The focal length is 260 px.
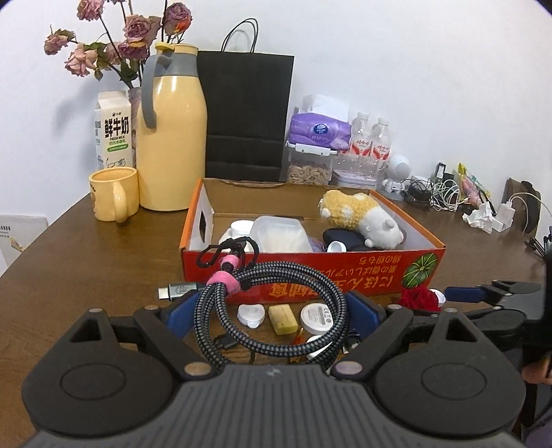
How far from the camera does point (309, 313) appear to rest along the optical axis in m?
0.256

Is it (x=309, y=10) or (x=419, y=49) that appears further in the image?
(x=419, y=49)

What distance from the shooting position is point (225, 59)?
0.466 meters

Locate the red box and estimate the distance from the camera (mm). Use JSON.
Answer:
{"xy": [322, 262], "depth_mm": 253}

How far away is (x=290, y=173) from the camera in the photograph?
0.585 meters

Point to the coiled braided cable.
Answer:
(273,310)

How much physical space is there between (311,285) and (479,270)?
17.91 inches

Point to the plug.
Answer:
(180, 289)

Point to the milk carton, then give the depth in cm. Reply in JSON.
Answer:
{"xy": [113, 129], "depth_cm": 43.5}

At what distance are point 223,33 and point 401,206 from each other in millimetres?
670

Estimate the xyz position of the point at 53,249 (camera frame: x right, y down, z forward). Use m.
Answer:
(-0.349, 0.029, 0.294)

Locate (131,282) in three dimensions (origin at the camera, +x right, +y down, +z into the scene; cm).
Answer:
(-17.3, 6.2, 27.3)

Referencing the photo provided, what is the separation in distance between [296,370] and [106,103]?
58.1 centimetres

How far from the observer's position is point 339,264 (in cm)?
26.0

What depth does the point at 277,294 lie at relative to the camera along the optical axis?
0.871 ft

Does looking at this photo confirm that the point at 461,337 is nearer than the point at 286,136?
Yes

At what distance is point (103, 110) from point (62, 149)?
0.360 metres

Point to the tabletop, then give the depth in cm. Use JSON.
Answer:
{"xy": [104, 258], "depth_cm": 30.2}

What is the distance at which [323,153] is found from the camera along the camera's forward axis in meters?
0.541

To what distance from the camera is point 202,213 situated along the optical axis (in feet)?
1.163

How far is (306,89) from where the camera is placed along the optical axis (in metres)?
0.607

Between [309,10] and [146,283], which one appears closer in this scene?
[146,283]
